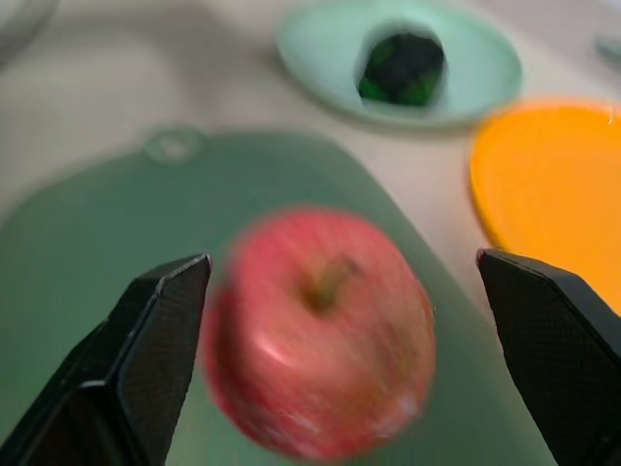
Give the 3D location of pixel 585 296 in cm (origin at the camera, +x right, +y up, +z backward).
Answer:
(5.0, -1.1, -6.7)

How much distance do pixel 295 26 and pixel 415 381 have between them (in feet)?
1.013

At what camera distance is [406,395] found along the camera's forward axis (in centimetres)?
10.5

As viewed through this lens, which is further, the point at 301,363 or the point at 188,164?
the point at 188,164

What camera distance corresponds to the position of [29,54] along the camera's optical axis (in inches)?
11.33

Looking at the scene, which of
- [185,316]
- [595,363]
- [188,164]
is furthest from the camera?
[188,164]

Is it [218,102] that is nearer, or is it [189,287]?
[189,287]

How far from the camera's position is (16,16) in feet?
1.045

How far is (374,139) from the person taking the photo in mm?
260

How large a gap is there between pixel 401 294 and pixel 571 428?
51 millimetres

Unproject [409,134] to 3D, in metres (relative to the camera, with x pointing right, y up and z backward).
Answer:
(0.073, 0.068, -0.266)

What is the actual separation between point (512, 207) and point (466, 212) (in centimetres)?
3.0

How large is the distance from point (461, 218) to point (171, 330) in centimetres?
19.4

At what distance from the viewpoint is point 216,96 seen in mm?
274

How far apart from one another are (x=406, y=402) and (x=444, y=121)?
0.218 metres

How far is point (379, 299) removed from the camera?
108 mm

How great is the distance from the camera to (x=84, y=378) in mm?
56

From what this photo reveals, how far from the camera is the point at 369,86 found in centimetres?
25.4

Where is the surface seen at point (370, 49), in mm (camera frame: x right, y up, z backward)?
(43, 123, -254)

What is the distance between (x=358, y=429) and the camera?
99 mm

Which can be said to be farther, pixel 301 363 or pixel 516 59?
pixel 516 59

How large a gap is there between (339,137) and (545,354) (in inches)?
8.09

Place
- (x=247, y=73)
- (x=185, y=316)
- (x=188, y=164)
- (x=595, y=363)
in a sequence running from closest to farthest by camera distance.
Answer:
(x=595, y=363)
(x=185, y=316)
(x=188, y=164)
(x=247, y=73)
